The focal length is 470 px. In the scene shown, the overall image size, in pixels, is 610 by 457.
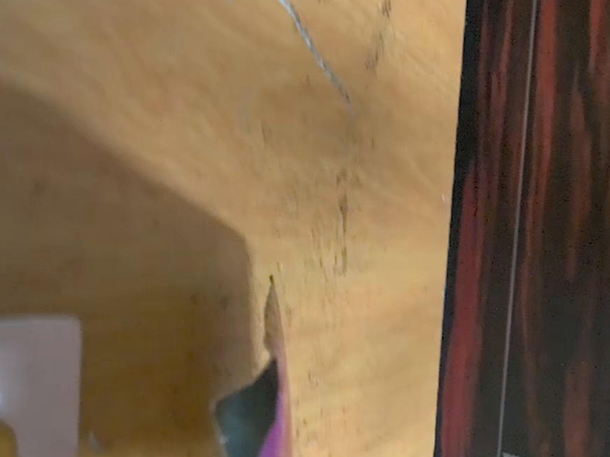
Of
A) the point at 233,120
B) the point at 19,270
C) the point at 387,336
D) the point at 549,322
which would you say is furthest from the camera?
the point at 549,322

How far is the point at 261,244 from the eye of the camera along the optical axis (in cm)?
17.1

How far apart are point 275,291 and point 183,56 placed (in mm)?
81

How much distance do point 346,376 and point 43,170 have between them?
16.3 centimetres

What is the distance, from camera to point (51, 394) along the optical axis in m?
0.11

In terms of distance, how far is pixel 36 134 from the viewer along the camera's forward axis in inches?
4.16

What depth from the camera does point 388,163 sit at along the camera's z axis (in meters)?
0.26

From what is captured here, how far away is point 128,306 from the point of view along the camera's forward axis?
4.90 inches

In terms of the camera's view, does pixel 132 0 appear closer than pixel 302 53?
Yes

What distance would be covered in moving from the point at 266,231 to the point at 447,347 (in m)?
0.27

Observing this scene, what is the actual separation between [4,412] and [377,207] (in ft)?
0.62

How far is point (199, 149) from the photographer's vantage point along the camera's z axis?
14.6cm

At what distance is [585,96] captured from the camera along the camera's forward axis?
0.36 metres

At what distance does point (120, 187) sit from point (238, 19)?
7.0 centimetres

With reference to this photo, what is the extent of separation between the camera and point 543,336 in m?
0.35

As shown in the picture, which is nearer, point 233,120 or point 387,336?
point 233,120

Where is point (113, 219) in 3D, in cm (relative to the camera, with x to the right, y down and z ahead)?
(-5.1, -0.2, 12.1)

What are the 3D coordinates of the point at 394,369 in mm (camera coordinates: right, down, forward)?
(52, 78, 272)

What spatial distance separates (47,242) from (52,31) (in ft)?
0.15

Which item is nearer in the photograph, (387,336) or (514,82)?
(387,336)

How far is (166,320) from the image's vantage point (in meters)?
0.14

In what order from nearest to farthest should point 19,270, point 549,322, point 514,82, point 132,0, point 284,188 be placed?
point 19,270 → point 132,0 → point 284,188 → point 549,322 → point 514,82

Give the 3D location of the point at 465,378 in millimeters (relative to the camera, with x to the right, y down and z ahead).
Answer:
(129, 116, 381)
